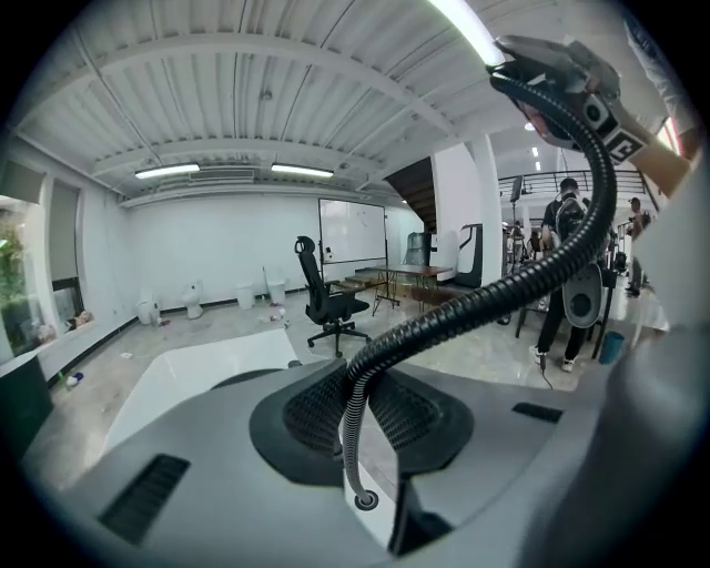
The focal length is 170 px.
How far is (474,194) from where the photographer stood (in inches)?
105.70

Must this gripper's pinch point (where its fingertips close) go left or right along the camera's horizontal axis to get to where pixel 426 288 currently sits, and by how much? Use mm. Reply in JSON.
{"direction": "right", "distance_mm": 1244}

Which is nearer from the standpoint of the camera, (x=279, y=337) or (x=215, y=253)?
(x=279, y=337)

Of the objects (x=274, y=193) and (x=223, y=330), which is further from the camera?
(x=274, y=193)

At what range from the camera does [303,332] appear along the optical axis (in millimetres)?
2081

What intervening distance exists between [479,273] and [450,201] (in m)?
1.35

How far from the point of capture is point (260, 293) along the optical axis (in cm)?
366.4

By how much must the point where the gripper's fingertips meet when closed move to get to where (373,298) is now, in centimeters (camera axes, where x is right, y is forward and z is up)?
(35.1, 314.1, -27.3)

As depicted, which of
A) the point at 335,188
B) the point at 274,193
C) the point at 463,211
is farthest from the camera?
the point at 335,188

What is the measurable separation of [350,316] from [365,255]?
1.25 metres

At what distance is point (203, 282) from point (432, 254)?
5187mm

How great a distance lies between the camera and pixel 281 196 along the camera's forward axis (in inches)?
141.03

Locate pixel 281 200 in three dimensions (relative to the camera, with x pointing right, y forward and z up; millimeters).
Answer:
(-1764, 3593, 1970)

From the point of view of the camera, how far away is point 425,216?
4.26 meters

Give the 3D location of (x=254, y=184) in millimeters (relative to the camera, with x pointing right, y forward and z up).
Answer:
(-2132, 2958, 2080)

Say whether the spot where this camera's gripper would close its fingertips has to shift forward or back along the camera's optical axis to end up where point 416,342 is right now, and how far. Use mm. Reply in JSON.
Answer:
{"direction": "back", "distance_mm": 33}

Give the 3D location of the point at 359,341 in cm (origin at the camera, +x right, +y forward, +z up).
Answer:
(5.6, 180.6, -65.7)

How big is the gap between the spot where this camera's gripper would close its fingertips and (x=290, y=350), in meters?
0.81

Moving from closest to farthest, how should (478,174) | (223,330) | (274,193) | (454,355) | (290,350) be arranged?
(290,350), (454,355), (478,174), (223,330), (274,193)

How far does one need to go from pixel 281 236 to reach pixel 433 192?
375.2cm

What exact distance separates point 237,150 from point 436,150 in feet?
10.31

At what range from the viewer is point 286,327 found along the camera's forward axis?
2.23m

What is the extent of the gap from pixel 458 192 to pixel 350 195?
2.69 meters

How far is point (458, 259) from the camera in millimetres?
2690

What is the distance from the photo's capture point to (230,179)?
253.7 cm

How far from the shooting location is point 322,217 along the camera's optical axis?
2.12 meters

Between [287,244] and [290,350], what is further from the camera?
[287,244]
